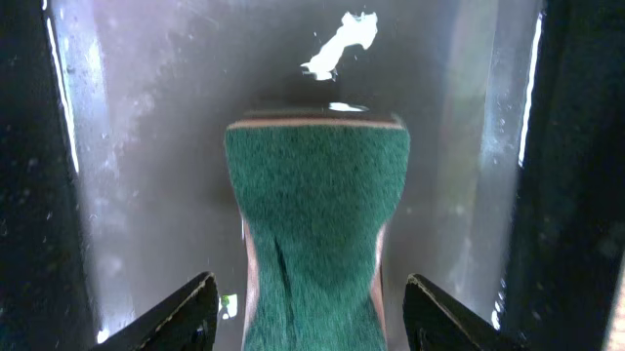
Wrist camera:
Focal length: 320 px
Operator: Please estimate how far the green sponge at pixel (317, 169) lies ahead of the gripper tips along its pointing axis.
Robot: Approx. 12 millimetres.
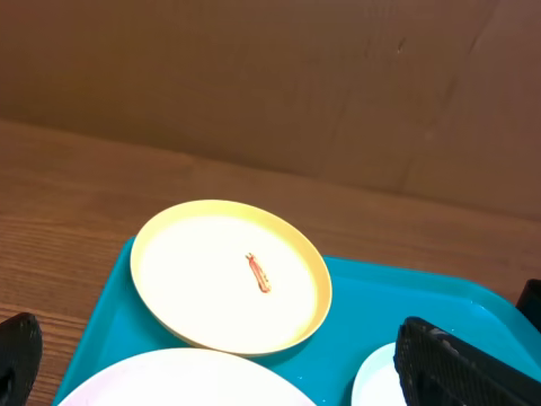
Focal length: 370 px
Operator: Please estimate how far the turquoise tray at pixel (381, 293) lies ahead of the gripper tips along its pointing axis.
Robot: Approx. 230 millimetres.
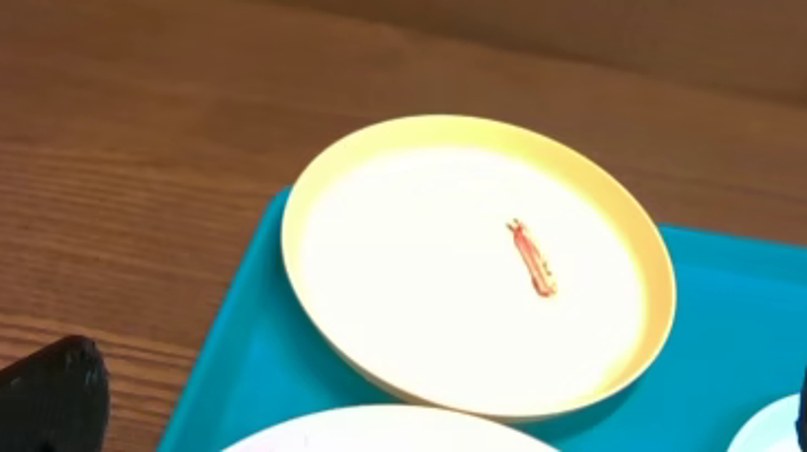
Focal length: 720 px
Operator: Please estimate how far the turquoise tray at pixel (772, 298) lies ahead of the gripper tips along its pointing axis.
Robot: Approx. 229 millimetres.
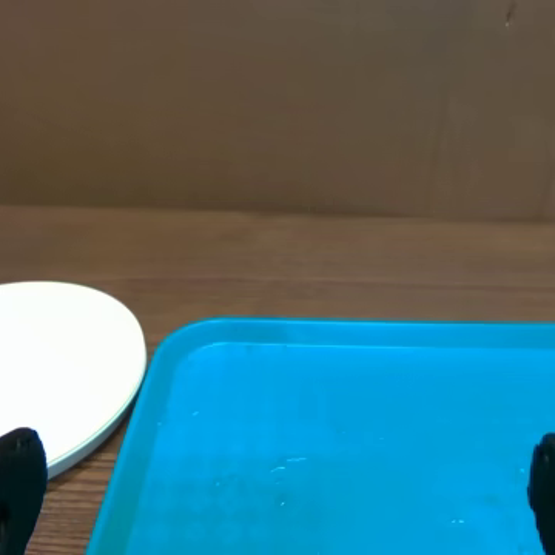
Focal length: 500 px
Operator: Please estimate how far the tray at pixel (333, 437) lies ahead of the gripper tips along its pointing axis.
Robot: Approx. 161 millimetres.
